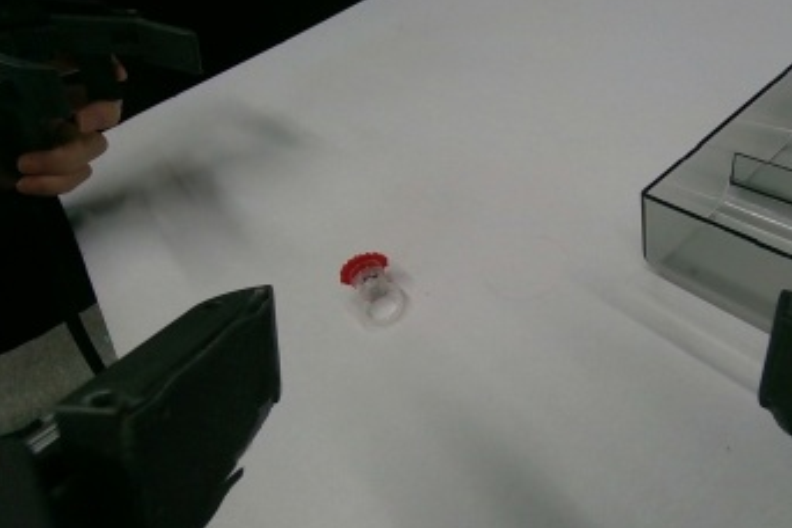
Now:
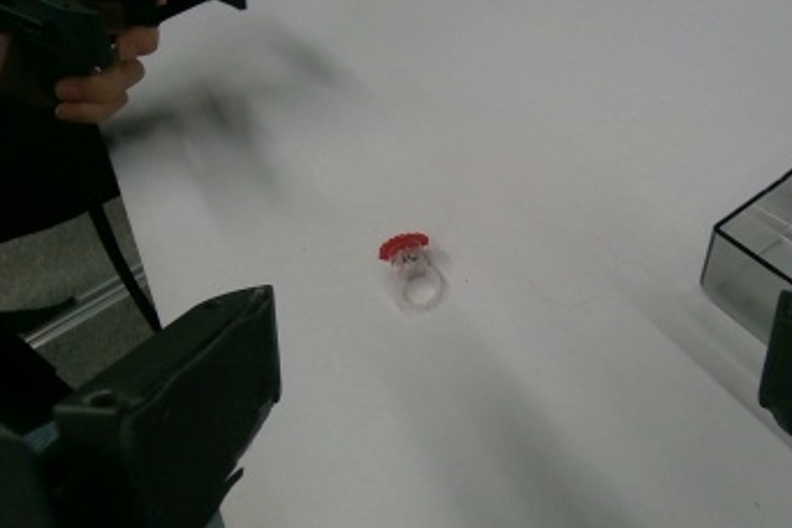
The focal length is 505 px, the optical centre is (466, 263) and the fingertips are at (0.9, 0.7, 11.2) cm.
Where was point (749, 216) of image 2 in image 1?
[676, 183]
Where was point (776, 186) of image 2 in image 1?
[693, 153]
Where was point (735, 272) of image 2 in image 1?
[674, 238]
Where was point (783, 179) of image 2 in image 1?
[698, 147]
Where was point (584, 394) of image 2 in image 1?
[548, 378]
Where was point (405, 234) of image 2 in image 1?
[363, 255]
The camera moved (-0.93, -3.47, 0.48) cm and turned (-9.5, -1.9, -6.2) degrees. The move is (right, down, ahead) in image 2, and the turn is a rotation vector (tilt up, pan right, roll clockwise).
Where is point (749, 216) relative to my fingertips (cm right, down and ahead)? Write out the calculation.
In image 1: (676, 183)
Lens distortion: small
Without the rotation = (676, 183) rotated by (9.5, 1.9, 6.2) degrees = (717, 118)
Disparity in y = 118 − 216 = -98 px
Pixels from centre = 118 − 263 = -145 px
Depth = (focal length × move down − pixels from centre × move ahead) / disparity = (505 × (-3.47) − (-145) × 0.48) / (-98) = (-1752.35 − (-69.6)) / (-98) = -1682.75 / (-98) = 17.2 cm
Right of the camera = (x − centre x) × depth / focal length = (749 − 466) × 17.2 / 505 = 9.6 cm
Down from the camera = (y − centre y) × depth / focal length = (216 − 263) × 17.2 / 505 = -1.6 cm
From the fingertips = (right, down, depth) − fingertips = (9.6, -1.6, 17.2) − (0.9, 0.7, 11.2) = (8.7, -2.3, 6.0) cm
Would closing now pinch that exact spot? no
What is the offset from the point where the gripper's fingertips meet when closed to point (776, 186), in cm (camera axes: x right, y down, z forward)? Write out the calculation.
In image 1: (693, 153)
Lens distortion: small
Without the rotation = (693, 153) rotated by (9.5, 1.9, 6.2) degrees = (741, 87)
Disparity in y = 87 − 186 = -99 px
Pixels from centre = 87 − 263 = -176 px
Depth = (focal length × move down − pixels from centre × move ahead) / disparity = (505 × (-3.47) − (-176) × 0.48) / (-99) = (-1752.35 − (-84.48)) / (-99) = -1667.87 / (-99) = 16.8 cm
Right of the camera = (x − centre x) × depth / focal length = (776 − 466) × 16.8 / 505 = 10.3 cm
Down from the camera = (y − centre y) × depth / focal length = (186 − 263) × 16.8 / 505 = -2.6 cm
From the fingertips = (right, down, depth) − fingertips = (10.3, -2.6, 16.8) − (0.9, 0.7, 11.2) = (9.4, -3.3, 5.6) cm
Would closing now pinch that exact spot? no
